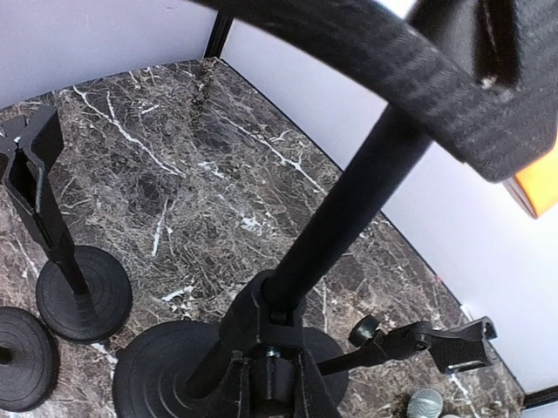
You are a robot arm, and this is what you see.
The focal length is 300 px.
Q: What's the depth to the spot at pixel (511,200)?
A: 0.391 metres
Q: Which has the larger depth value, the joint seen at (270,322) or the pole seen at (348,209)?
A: the joint
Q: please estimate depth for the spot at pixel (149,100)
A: 0.474 metres
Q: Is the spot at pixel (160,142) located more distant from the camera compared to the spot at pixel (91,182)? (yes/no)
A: yes
